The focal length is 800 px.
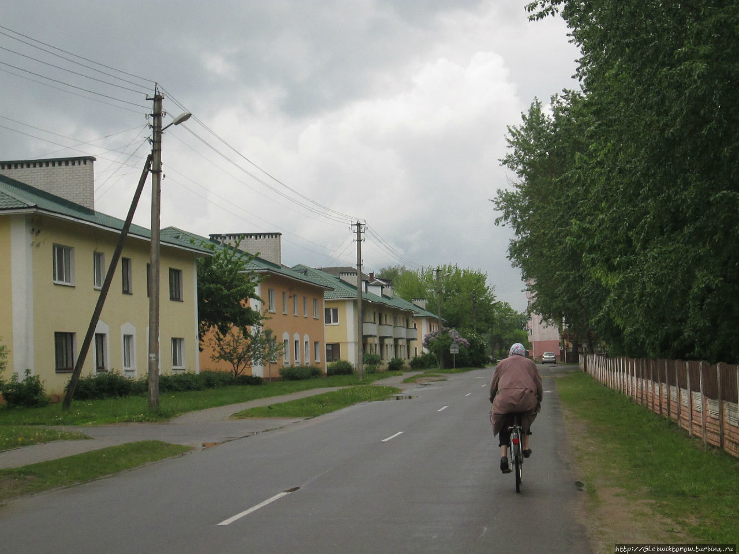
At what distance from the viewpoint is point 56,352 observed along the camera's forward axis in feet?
87.8

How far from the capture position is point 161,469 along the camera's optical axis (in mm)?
12484

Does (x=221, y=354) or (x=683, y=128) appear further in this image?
(x=221, y=354)

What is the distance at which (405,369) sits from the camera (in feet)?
249

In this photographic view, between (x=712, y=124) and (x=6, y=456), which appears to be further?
(x=6, y=456)

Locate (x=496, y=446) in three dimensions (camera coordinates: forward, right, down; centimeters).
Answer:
(1380, 220, 294)

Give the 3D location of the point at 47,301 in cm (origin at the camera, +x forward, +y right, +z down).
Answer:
(2602, -1051, 80)

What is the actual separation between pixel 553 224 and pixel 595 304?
5.94 metres

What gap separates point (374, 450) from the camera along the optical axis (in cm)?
1375

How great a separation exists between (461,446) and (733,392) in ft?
15.5

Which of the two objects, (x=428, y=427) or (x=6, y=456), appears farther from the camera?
(x=428, y=427)

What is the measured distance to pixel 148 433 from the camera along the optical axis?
1777cm

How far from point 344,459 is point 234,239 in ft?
133

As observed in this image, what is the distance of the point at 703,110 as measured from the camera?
9422 millimetres

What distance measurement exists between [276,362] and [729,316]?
32.6 meters

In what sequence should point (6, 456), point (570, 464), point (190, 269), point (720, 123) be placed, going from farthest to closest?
point (190, 269) > point (6, 456) > point (570, 464) > point (720, 123)

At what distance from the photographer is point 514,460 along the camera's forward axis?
9.18 m

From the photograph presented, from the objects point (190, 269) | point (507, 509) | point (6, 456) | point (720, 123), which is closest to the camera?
point (507, 509)

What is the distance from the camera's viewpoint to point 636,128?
36.1 feet

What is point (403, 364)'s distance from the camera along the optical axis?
255 feet

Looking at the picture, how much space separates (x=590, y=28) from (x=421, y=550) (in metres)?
8.98

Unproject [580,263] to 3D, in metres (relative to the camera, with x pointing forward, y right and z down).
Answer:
(29.55, 7.81, -0.50)

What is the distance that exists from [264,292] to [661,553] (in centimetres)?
4091
